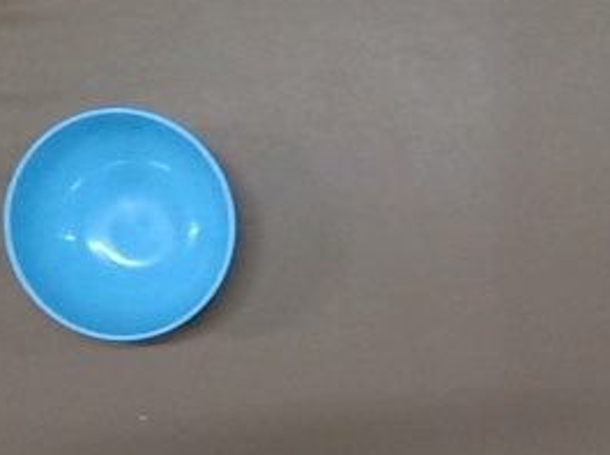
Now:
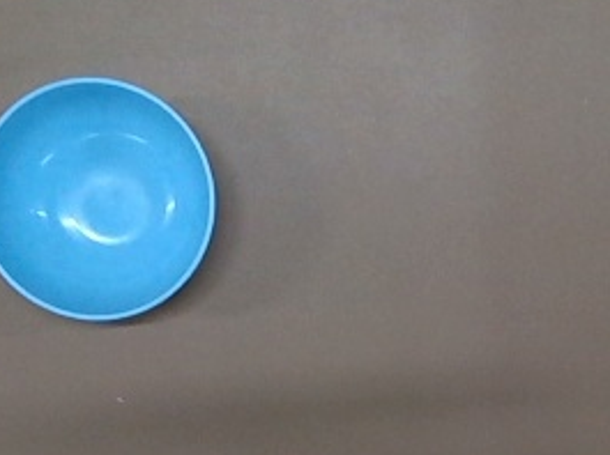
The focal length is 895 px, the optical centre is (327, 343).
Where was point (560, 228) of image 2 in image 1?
[574, 253]
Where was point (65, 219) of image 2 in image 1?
[93, 243]
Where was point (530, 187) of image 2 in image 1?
[544, 213]
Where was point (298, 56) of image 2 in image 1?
[317, 86]
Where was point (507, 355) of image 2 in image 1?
[522, 377]
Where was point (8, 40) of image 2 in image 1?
[41, 72]
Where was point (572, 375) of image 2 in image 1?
[586, 398]
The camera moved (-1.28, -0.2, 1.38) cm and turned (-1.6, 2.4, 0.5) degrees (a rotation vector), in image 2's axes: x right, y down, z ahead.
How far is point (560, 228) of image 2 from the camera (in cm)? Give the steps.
Match in image 1: (574, 253)
Lens distortion: small
Corrected for the turn = (574, 253) rotated by (1.6, -2.4, -0.5) degrees = (534, 227)
Disparity in x = 534 − 560 = -26 px
Pixels from centre = 534 − 327 = 207 px
Depth = (focal length × move right − pixels from centre × move ahead) / disparity = (895 × (-1.28) − 207 × 1.38) / (-26) = (-1145.6 − 285.66) / (-26) = -1431.26 / (-26) = 55.0 cm
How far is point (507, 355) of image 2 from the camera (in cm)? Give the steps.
Match in image 1: (522, 377)
Lens distortion: small
Corrected for the turn = (522, 377) rotated by (1.6, -2.4, -0.5) degrees = (483, 350)
Disparity in x = 483 − 507 = -24 px
Pixels from centre = 483 − 327 = 156 px
Depth = (focal length × move right − pixels from centre × move ahead) / disparity = (895 × (-1.28) − 156 × 1.38) / (-24) = (-1145.6 − 215.28) / (-24) = -1360.88 / (-24) = 56.7 cm
